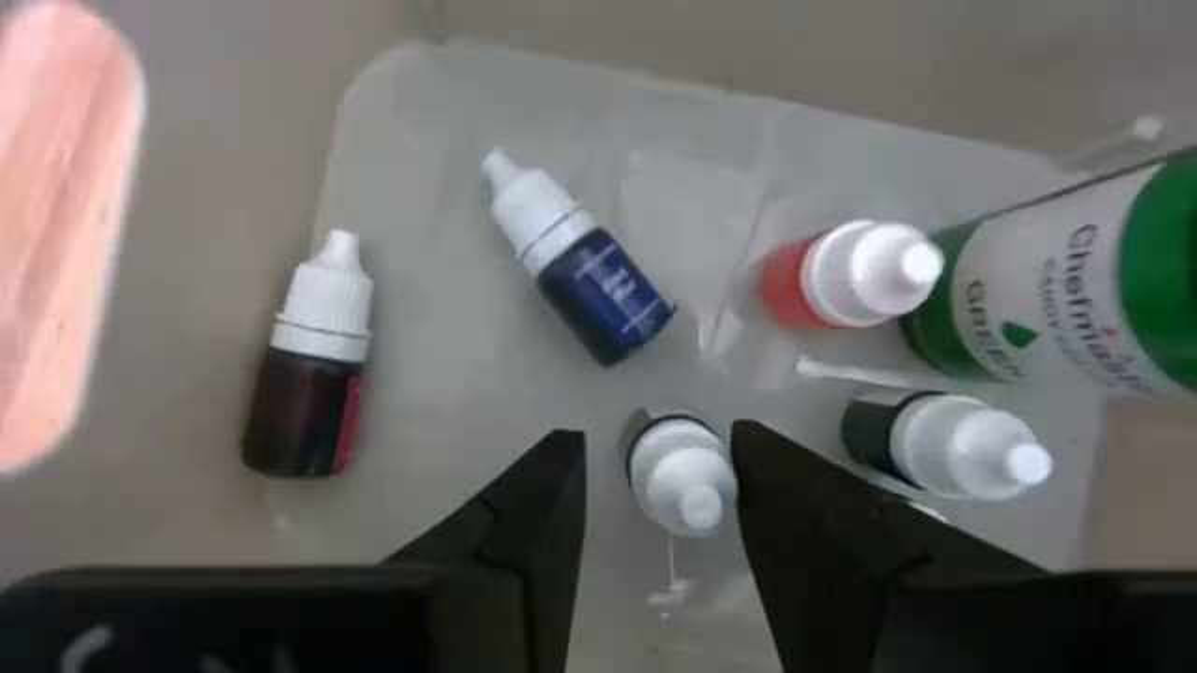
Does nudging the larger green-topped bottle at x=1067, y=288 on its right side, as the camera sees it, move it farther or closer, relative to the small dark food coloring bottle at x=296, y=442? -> closer
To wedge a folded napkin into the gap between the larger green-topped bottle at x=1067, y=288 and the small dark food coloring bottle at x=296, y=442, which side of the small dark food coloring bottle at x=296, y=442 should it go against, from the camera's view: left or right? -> right
